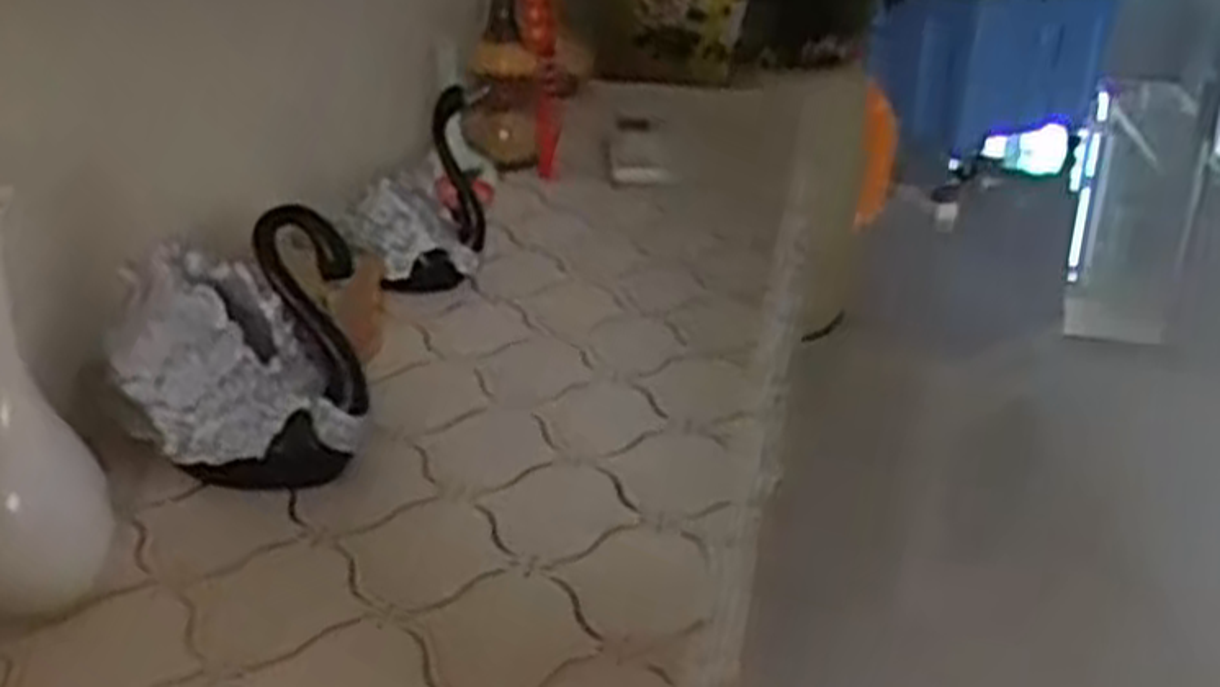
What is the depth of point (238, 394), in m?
0.62
